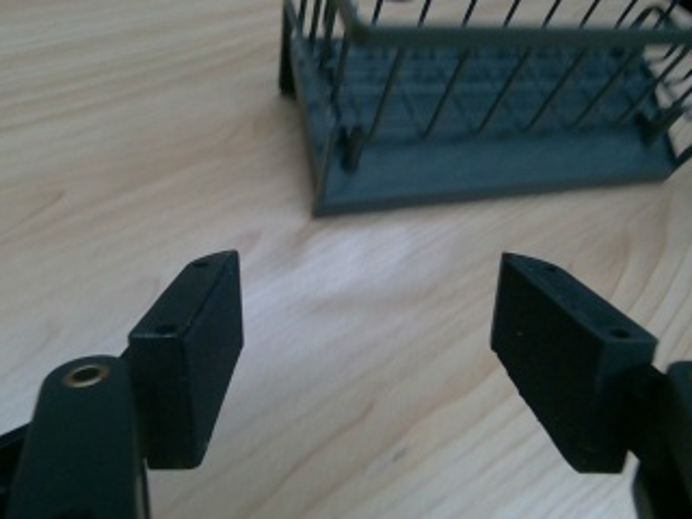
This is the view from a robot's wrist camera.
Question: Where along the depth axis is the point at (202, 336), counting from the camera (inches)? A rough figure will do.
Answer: ~3 in

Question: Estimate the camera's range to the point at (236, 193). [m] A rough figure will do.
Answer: ~0.23 m

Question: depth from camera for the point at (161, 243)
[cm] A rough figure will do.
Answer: ~21 cm

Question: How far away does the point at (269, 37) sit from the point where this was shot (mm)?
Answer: ~300 mm

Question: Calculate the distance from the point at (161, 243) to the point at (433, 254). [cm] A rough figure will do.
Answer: ~13 cm

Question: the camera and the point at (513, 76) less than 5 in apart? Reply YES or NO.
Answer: NO

